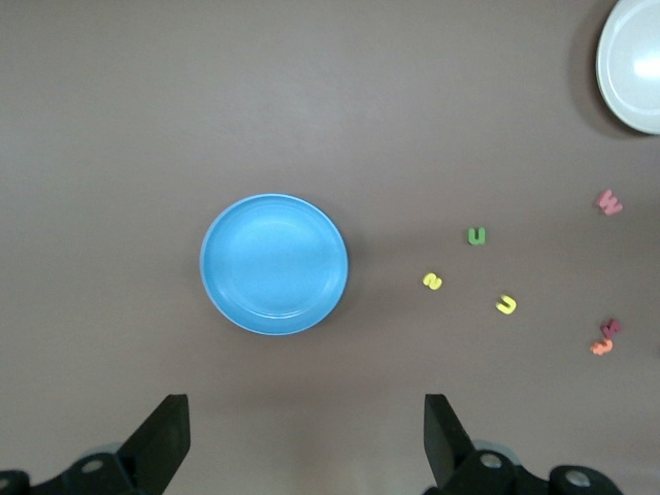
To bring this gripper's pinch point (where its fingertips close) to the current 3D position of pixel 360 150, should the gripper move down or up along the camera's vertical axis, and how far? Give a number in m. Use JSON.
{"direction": "up", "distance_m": 0.200}

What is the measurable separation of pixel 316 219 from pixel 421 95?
215mm

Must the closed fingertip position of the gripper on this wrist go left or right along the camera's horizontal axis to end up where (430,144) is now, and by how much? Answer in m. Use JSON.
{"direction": "right", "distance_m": 0.142}

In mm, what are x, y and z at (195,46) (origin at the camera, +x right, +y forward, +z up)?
(-175, 505, 261)

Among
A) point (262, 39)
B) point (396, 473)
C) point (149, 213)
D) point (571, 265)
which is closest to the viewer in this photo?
point (262, 39)

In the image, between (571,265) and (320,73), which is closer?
(320,73)

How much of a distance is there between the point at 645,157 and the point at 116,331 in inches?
31.27

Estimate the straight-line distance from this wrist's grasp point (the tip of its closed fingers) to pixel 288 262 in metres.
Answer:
0.403

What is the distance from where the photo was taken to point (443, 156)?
1.784 ft

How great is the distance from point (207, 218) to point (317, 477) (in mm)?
449

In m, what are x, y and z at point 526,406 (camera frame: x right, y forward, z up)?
(0.307, 0.631, -0.246)

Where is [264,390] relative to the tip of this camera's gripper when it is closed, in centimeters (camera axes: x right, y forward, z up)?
(-9.5, 44.4, -14.9)

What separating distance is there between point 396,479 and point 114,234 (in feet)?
1.892

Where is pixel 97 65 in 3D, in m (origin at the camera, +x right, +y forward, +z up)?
(-0.301, 0.505, 0.238)

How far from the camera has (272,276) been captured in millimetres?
564

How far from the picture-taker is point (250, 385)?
1.989 ft

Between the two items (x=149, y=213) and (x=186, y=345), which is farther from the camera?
(x=186, y=345)

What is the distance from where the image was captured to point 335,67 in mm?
516

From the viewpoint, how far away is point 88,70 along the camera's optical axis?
0.506 metres

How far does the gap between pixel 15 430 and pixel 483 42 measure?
0.878 metres

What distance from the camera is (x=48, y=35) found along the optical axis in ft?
1.628

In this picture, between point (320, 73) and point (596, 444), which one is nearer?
point (320, 73)

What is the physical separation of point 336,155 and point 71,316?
0.446m

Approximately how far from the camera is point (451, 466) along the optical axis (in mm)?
116

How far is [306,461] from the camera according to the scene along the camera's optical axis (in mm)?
638

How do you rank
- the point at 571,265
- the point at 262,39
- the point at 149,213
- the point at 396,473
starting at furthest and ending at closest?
the point at 396,473 > the point at 571,265 > the point at 149,213 > the point at 262,39

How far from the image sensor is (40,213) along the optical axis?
54.2 cm
